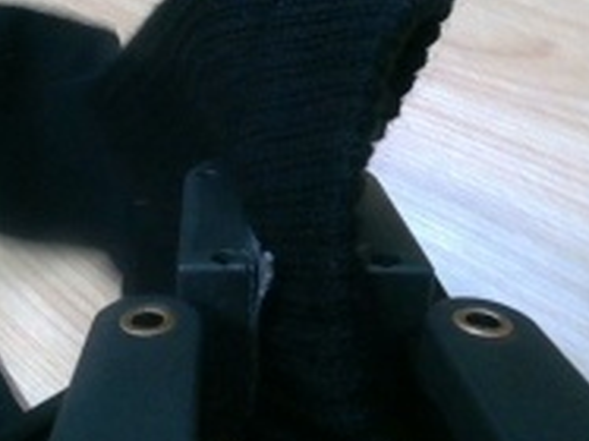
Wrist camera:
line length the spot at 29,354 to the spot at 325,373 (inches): 6.5
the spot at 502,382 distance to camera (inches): 2.6
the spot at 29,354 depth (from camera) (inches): 8.5
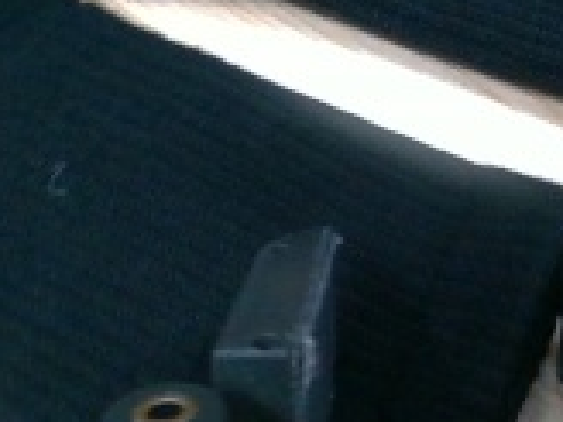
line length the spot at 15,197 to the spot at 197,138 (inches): 1.0
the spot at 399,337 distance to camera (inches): 3.6
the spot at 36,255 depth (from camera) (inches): 4.1
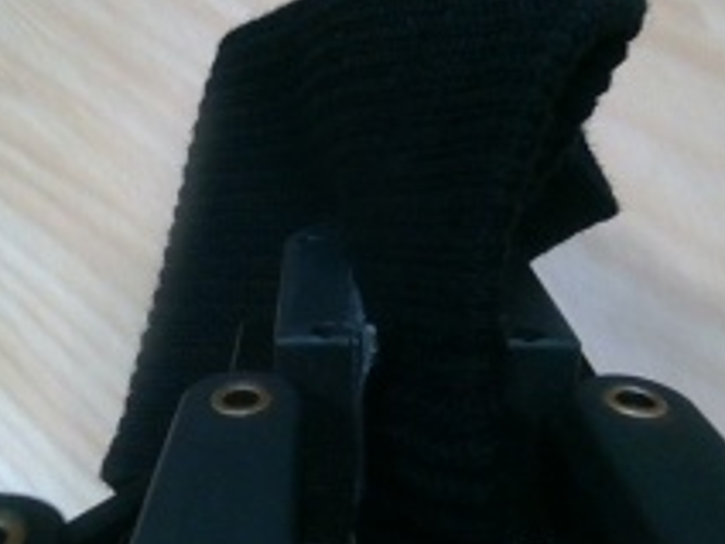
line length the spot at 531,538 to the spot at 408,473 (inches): 0.6
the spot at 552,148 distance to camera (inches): 3.3
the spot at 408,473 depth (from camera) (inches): 3.1
